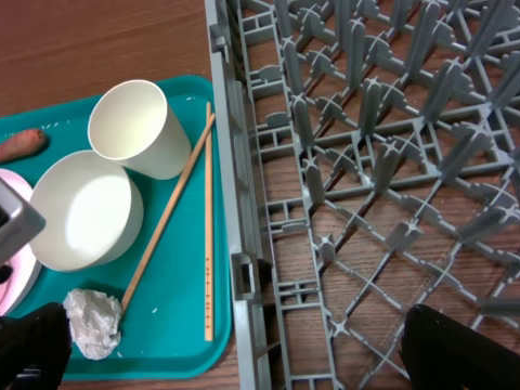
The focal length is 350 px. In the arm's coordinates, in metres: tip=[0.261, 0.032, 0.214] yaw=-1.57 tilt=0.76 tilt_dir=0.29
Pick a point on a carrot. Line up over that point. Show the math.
Carrot: at (23, 145)
Where the gripper would land: (300, 307)
Offset right in the image ~ -0.317 m
Offset up in the image ~ 0.176 m
Image right, in the arm's axes = (cos(yaw), sin(yaw)) = (cos(-1.57), sin(-1.57)) = (0.001, -1.000)
Image up, in the arm's axes = (-sin(yaw), cos(yaw)) = (1.000, 0.001)
Move = offset right * image right + offset up * image up = -0.317 * (0.001, -1.000) + 0.176 * (1.000, 0.001) = (0.176, 0.317) m
New position = tip + move = (0.261, 0.032) + (0.176, 0.317) = (0.437, 0.349) m
Length of the move = sqrt(0.176**2 + 0.317**2) = 0.363 m
Lined up before the move (within 0.02 m)? 0.363 >= 0.02, so no
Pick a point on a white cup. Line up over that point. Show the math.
White cup: at (138, 137)
Where the gripper would land: (300, 307)
Offset right in the image ~ -0.150 m
Offset up in the image ~ 0.157 m
Image right, in the arm's axes = (cos(yaw), sin(yaw)) = (cos(-1.57), sin(-1.57)) = (0.001, -1.000)
Image up, in the arm's axes = (-sin(yaw), cos(yaw)) = (1.000, 0.001)
Move = offset right * image right + offset up * image up = -0.150 * (0.001, -1.000) + 0.157 * (1.000, 0.001) = (0.157, 0.150) m
New position = tip + move = (0.261, 0.032) + (0.157, 0.150) = (0.418, 0.182) m
Length of the move = sqrt(0.157**2 + 0.150**2) = 0.217 m
Lined up before the move (within 0.02 m)? 0.217 >= 0.02, so no
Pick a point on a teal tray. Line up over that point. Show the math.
Teal tray: at (165, 350)
Where the gripper would land: (300, 307)
Offset right in the image ~ -0.125 m
Offset up in the image ~ -0.040 m
Image right, in the arm's axes = (cos(yaw), sin(yaw)) = (cos(-1.57), sin(-1.57)) = (0.001, -1.000)
Image up, in the arm's axes = (-sin(yaw), cos(yaw)) = (1.000, 0.001)
Move = offset right * image right + offset up * image up = -0.125 * (0.001, -1.000) + (-0.040) * (1.000, 0.001) = (-0.040, 0.125) m
New position = tip + move = (0.261, 0.032) + (-0.040, 0.125) = (0.221, 0.157) m
Length of the move = sqrt((-0.040)**2 + 0.125**2) = 0.131 m
Lined up before the move (within 0.02 m)? 0.131 >= 0.02, so no
